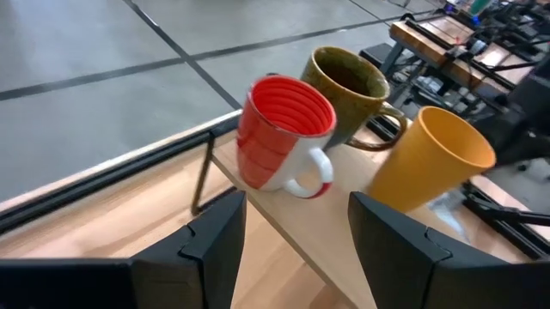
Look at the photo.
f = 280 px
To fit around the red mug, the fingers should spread 0.088 m.
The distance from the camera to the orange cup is 0.275 m.
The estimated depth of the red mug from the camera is 0.231 m.
